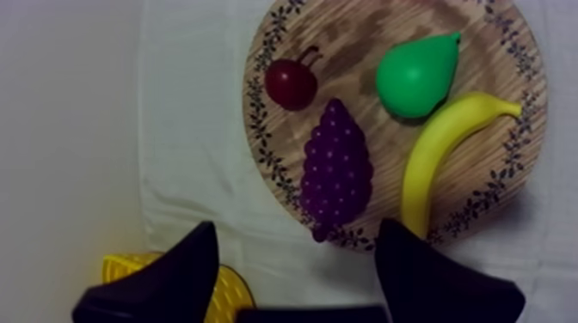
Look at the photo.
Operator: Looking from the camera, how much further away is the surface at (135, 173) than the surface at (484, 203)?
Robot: Seen from the camera, the surface at (135, 173) lies further off than the surface at (484, 203) by about 25.2 centimeters.
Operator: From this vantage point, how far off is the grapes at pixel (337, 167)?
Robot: The distance from the camera to the grapes at pixel (337, 167) comes out to 30.3 centimeters.
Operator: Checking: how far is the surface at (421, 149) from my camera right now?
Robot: From where the picture was taken, the surface at (421, 149) is about 27.1 centimeters away.
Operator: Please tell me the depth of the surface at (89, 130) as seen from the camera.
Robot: The surface at (89, 130) appears at a camera distance of 44.2 centimeters.
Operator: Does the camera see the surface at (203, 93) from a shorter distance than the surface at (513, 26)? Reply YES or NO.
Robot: NO
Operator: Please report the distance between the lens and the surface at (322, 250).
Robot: From the lens, the surface at (322, 250) is about 37.4 centimeters away.
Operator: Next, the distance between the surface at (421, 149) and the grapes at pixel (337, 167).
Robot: The grapes at pixel (337, 167) lie at a distance from the surface at (421, 149) of about 7.8 centimeters.
